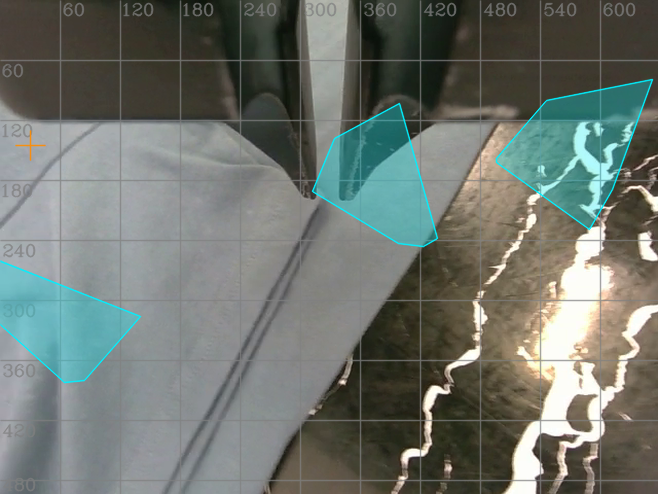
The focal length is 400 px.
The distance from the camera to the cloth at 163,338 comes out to 17 cm.
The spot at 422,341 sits 16 cm from the camera.
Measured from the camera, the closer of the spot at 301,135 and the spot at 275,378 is the spot at 301,135.
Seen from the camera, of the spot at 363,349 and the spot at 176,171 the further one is the spot at 176,171.
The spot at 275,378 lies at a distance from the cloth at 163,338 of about 5 cm.
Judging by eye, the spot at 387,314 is 16 cm from the camera.
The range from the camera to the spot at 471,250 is 16 cm.
